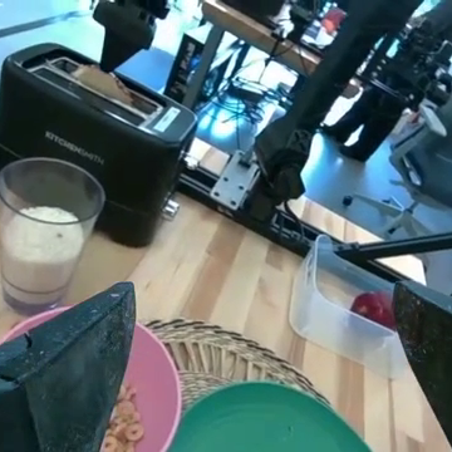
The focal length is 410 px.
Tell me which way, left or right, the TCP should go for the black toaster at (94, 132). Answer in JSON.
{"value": "left"}
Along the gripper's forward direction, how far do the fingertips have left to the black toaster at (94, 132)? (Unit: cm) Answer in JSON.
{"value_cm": 35.9}
